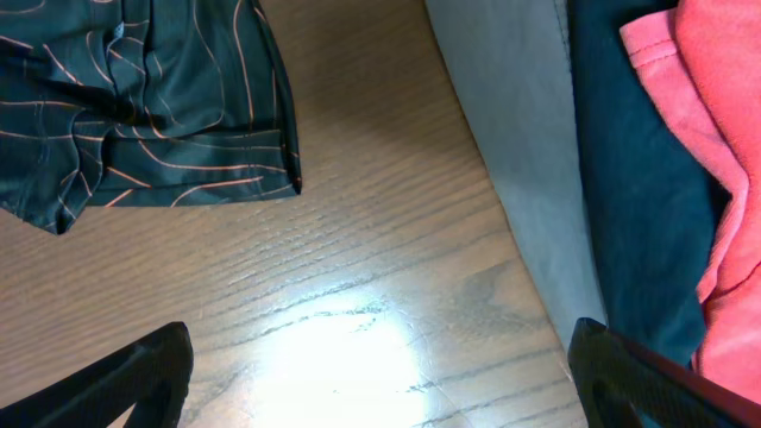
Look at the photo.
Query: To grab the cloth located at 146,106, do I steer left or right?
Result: Left.
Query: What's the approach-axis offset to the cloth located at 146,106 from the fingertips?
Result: 0.134m.
